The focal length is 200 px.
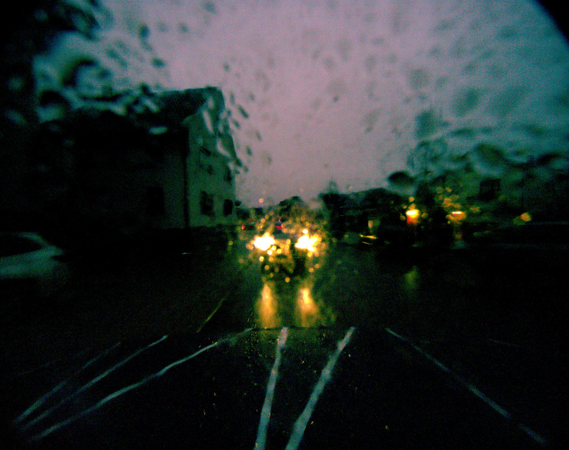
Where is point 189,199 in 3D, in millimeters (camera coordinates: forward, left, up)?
(10713, 5124, 1474)

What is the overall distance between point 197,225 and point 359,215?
39296mm

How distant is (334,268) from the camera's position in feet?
24.0

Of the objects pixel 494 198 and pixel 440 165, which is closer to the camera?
pixel 440 165

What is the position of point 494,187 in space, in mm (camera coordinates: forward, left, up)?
(22231, -23189, 4458)

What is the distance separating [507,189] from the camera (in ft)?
69.1

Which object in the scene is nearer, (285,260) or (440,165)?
(285,260)

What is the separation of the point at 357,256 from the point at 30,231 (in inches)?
444

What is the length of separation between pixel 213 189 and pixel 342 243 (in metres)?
11.0

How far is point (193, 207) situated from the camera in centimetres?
1109

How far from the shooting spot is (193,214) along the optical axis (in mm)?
11133

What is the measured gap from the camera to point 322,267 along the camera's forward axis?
297 inches

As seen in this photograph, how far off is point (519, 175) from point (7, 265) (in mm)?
33217

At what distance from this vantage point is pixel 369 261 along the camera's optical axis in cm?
877

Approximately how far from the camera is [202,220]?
1209cm

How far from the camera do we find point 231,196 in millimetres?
17472

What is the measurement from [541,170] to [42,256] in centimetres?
4158

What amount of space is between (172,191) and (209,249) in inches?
160

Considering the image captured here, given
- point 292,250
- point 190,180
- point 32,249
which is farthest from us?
point 190,180

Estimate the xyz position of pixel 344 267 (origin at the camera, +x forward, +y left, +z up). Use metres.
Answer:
(7.52, -2.22, -1.51)

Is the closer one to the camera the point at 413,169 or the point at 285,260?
the point at 285,260

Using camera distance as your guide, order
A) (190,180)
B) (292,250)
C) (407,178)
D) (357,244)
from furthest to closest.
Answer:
1. (357,244)
2. (190,180)
3. (407,178)
4. (292,250)

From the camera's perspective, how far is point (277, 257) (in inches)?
278
